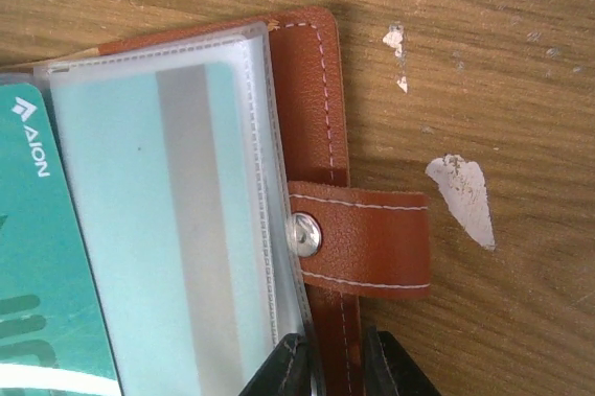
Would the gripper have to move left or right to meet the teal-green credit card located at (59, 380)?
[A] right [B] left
[B]
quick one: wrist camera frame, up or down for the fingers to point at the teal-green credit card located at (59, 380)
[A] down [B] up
[A]
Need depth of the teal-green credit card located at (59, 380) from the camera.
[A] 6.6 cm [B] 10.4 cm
[B]
